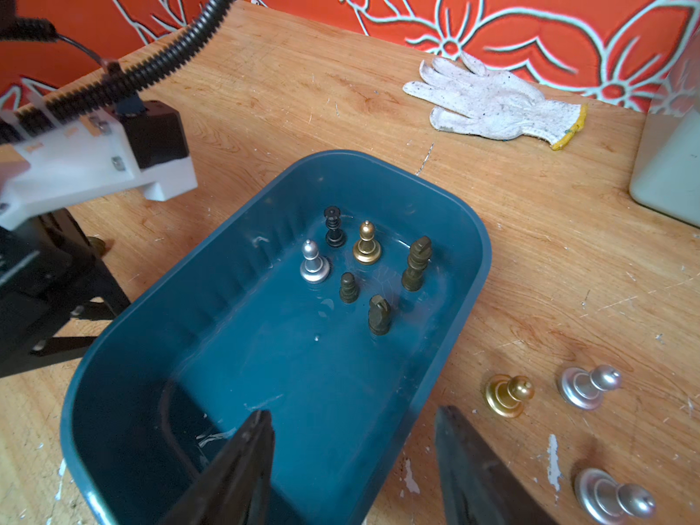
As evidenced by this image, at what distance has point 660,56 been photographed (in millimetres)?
343

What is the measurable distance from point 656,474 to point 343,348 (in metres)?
0.206

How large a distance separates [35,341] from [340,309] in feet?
0.585

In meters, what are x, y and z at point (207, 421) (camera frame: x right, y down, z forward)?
(-0.097, 0.100, 0.202)

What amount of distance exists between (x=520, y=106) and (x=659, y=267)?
0.222 meters

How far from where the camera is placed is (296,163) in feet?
0.796

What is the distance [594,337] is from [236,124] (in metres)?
0.438

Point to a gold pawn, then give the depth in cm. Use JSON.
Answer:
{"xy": [508, 393], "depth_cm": 18.0}

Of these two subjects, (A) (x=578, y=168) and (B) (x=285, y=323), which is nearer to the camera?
(B) (x=285, y=323)

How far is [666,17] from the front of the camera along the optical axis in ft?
1.059

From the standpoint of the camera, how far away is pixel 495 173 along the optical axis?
1.041ft

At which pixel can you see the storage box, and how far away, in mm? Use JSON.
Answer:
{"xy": [306, 364], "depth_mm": 220}

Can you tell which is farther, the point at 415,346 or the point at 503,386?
the point at 415,346

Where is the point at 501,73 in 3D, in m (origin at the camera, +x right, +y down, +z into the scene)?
(0.208, -0.242, 0.395)

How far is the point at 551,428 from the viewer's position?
194 mm

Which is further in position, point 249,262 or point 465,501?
point 249,262

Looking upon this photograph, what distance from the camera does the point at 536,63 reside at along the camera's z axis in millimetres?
416

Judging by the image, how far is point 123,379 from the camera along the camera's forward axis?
0.181 m

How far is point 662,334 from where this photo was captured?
221 mm
